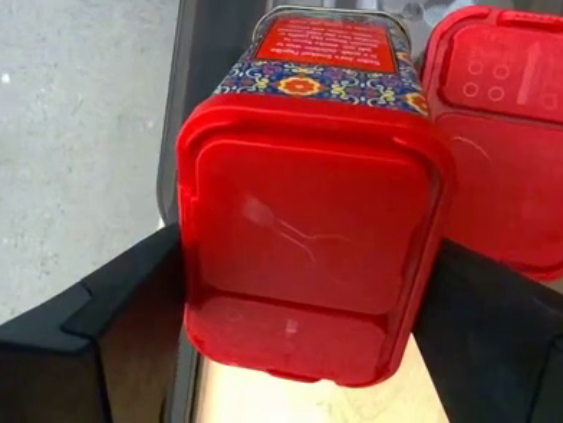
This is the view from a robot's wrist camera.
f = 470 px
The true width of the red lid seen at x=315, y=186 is 4.6 cm.
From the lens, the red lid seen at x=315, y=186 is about 7.9 cm away.
